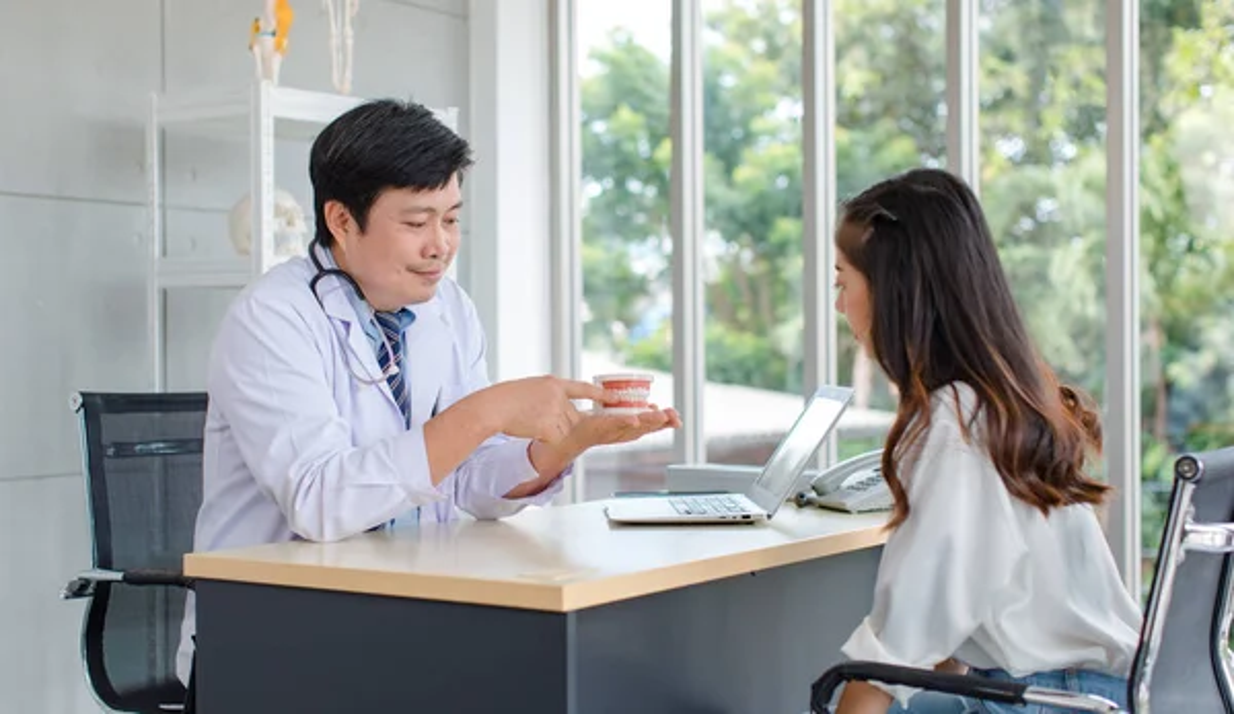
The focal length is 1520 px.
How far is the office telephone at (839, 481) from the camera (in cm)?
251.8
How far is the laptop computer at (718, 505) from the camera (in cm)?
231.8
